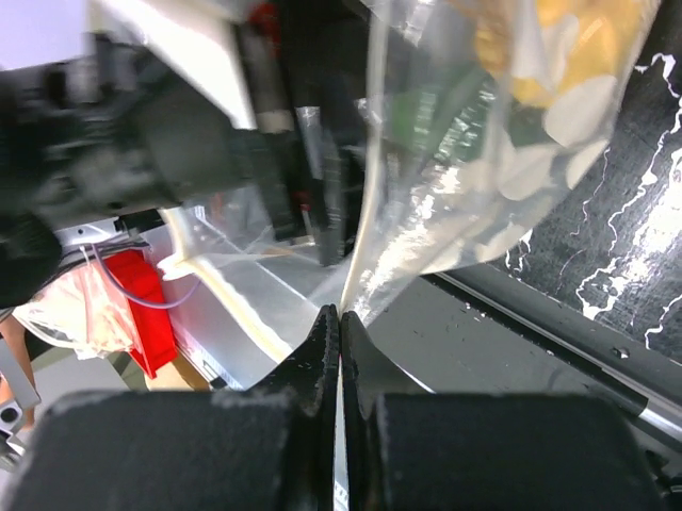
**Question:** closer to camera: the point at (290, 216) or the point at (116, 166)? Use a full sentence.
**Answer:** The point at (290, 216) and the point at (116, 166) differ in depth, and the closer of them is the point at (116, 166).

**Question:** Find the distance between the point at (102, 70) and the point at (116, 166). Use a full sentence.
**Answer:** From the point at (102, 70) to the point at (116, 166) it is 3.0 cm.

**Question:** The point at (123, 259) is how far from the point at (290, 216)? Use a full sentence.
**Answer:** distance from the point at (290, 216) to the point at (123, 259) is roughly 84.2 cm

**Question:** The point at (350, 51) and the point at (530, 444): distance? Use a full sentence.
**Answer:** Taking depth into account, the point at (350, 51) and the point at (530, 444) are 14.0 cm apart.

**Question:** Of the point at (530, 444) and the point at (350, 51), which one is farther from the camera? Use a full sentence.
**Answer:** Between the point at (350, 51) and the point at (530, 444), the more distant from the lens is the point at (350, 51).

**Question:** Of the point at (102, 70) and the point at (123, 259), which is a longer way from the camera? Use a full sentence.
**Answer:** Of the pair the point at (102, 70) and the point at (123, 259), the one farther out is the point at (123, 259).

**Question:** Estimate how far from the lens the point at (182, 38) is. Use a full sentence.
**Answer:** The point at (182, 38) sits 12.3 cm from the camera.

